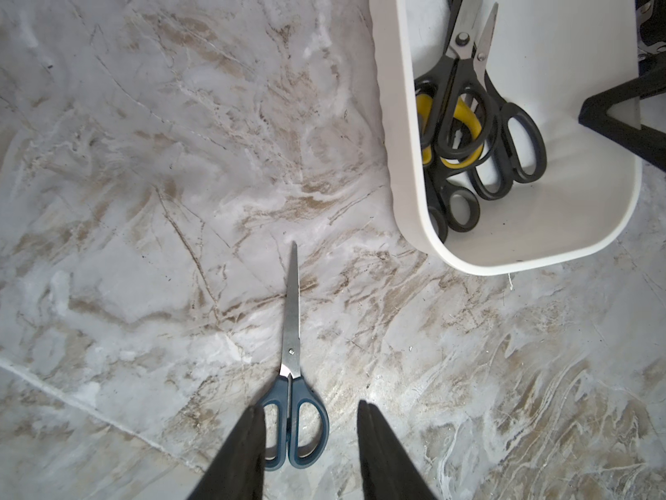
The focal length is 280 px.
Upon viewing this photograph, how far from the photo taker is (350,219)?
228mm

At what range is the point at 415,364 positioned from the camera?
0.802 ft

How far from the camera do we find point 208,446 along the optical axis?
8.22 inches

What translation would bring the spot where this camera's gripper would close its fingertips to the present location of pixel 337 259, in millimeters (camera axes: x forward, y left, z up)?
(133, -9, 45)

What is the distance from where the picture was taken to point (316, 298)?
8.82 inches

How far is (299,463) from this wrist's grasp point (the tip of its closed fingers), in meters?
0.162

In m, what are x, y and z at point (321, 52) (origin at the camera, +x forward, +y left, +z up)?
(0.218, 0.009, 0.140)

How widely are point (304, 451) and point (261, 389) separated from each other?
6.2 centimetres

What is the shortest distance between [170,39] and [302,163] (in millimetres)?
121

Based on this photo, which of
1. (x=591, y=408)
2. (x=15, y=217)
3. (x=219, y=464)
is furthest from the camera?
(x=591, y=408)

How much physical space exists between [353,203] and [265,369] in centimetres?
14.2

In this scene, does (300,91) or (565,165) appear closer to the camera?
(300,91)

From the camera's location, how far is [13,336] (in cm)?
17.7

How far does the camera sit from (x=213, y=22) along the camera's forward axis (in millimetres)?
200

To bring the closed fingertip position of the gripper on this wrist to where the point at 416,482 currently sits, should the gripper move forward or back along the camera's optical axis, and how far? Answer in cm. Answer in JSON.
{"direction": "back", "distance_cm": 3.2}

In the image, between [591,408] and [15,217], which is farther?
[591,408]

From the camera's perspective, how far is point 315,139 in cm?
22.0

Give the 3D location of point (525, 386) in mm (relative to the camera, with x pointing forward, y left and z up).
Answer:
(271, -178, -119)

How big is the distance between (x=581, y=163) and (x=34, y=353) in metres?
0.420

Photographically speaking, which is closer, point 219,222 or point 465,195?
point 219,222

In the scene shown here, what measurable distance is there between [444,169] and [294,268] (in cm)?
13.4

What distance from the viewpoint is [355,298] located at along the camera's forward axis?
231 millimetres

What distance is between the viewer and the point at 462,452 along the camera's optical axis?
0.258 meters

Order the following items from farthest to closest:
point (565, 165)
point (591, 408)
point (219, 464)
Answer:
point (591, 408) → point (565, 165) → point (219, 464)

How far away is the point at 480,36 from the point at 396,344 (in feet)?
0.771

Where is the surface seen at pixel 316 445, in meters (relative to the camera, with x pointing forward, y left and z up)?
(0.227, 0.014, -0.151)

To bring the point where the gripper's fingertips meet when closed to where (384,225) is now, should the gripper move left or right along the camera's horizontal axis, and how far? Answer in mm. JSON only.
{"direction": "right", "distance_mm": 48}
